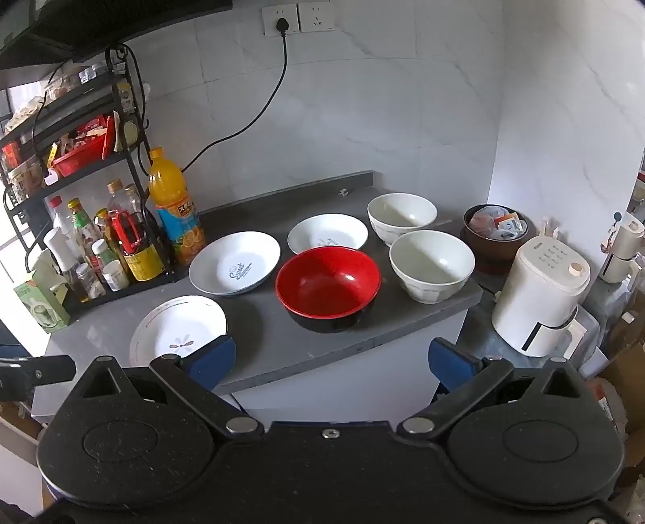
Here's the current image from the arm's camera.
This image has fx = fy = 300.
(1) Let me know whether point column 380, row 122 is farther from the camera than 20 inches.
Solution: yes
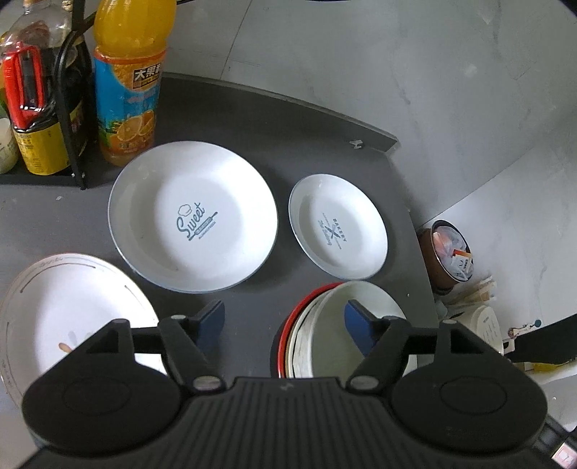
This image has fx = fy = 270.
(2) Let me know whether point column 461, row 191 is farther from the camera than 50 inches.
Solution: no
